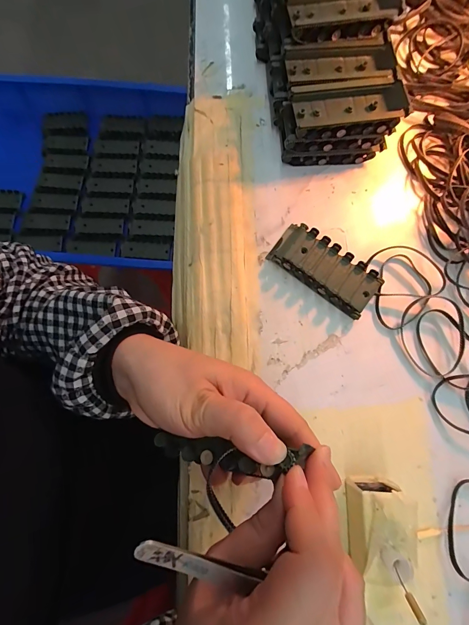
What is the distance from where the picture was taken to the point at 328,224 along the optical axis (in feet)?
0.98

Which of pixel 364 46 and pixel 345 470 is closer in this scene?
pixel 345 470

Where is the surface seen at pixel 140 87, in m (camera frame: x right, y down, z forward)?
(-0.177, -0.424, 0.591)

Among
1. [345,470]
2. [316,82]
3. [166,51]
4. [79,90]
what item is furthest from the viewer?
[166,51]

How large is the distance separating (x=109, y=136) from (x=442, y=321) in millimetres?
678

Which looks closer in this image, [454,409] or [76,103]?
[454,409]

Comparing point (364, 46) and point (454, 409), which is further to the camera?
point (364, 46)

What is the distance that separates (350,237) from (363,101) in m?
0.12

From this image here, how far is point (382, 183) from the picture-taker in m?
0.32

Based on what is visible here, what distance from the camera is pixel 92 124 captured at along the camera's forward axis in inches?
25.43

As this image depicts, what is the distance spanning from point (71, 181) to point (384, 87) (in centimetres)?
56.9

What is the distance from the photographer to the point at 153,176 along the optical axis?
2.050ft

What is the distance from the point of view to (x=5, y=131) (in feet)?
1.99

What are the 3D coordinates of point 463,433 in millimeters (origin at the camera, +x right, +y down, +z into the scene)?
(188, 100, 257)

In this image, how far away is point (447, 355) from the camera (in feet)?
0.90

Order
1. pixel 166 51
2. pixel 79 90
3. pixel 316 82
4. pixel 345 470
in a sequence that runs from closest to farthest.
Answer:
pixel 345 470, pixel 316 82, pixel 79 90, pixel 166 51

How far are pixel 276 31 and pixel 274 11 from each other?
0.01m

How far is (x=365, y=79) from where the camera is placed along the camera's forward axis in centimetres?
28.1

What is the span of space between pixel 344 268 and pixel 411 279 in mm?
68

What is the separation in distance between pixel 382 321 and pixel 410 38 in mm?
315

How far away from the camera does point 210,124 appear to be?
32.3 cm

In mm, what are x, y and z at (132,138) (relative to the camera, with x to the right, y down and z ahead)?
(-209, -357, 640)

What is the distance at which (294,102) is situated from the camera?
28.1 cm
